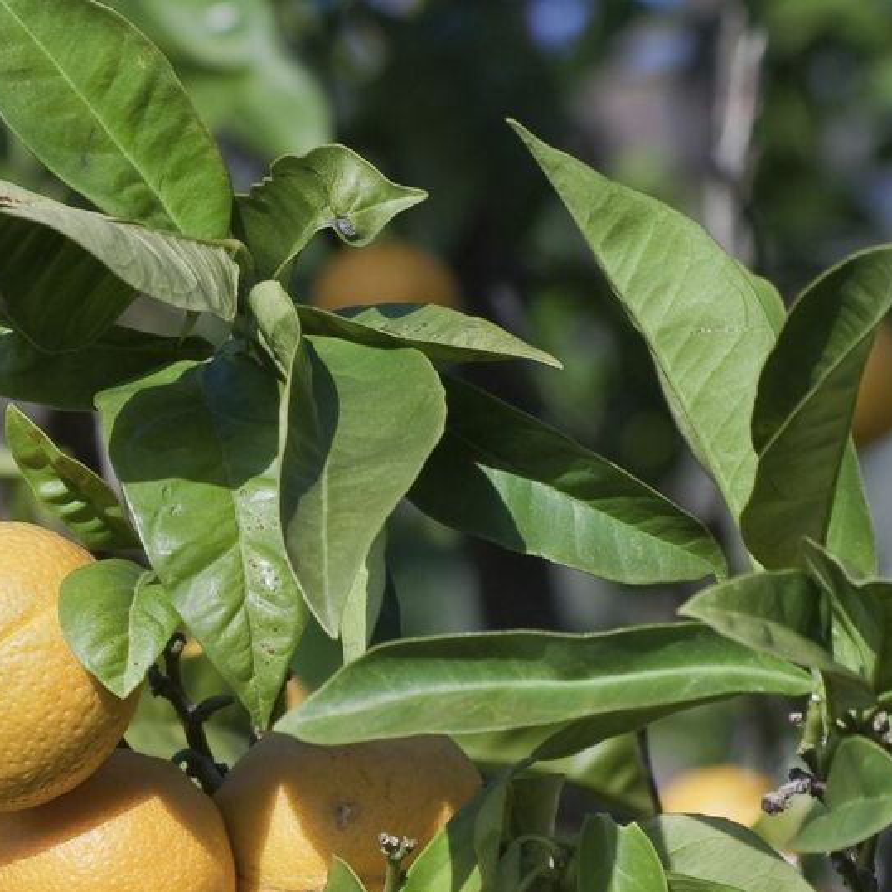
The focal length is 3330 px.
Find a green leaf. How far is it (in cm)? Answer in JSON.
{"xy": [536, 685], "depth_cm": 75.3}
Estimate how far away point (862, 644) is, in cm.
75.8
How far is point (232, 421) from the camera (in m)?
0.815
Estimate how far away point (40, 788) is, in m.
0.811
